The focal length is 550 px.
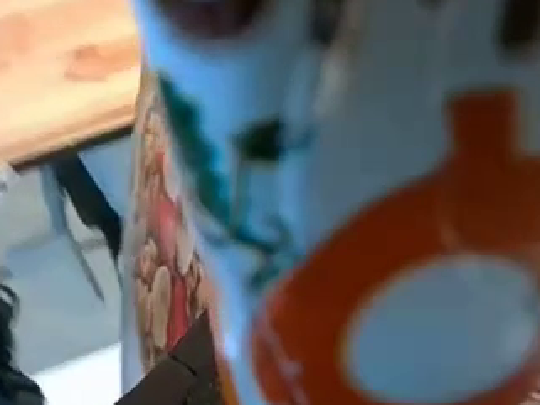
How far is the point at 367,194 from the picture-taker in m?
0.048

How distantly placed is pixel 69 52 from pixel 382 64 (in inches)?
14.87

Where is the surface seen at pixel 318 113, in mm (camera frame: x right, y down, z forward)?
(4, -7, 47)

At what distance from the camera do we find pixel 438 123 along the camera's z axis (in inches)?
1.85

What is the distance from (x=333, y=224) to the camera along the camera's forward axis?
4.9cm

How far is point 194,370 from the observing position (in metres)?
0.068

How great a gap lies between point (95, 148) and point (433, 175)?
464 mm

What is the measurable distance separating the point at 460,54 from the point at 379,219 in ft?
0.048

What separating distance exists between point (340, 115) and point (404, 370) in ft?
0.079

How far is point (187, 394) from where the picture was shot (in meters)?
0.062

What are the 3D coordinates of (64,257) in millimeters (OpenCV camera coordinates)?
(-313, 85, 798)

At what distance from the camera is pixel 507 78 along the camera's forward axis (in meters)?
0.046

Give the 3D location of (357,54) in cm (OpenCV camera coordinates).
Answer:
(0.7, -1.2, 4.5)

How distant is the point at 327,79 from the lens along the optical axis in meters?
0.046

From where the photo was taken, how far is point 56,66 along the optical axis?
382 mm

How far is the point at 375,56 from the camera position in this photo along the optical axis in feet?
0.149
